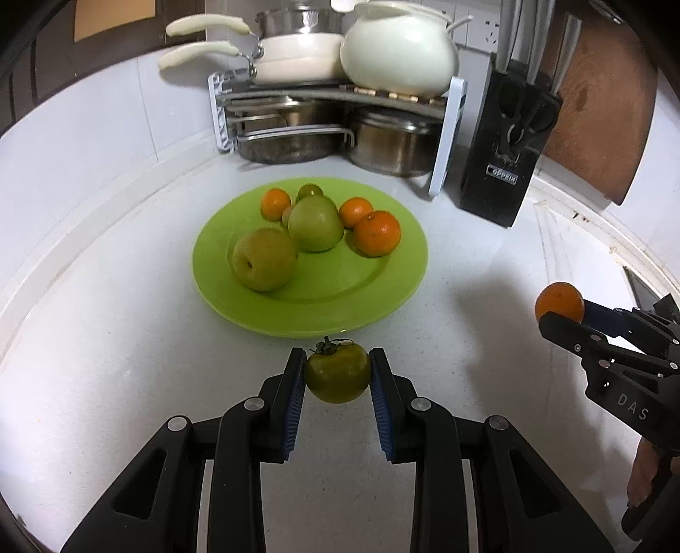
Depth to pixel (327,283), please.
21.4 cm.
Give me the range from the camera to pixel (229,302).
18.3 cm.
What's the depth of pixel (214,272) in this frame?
20.5 cm.
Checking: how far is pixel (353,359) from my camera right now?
10.5 cm.
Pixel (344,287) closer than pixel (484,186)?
Yes.
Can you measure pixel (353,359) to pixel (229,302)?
11.8 cm.
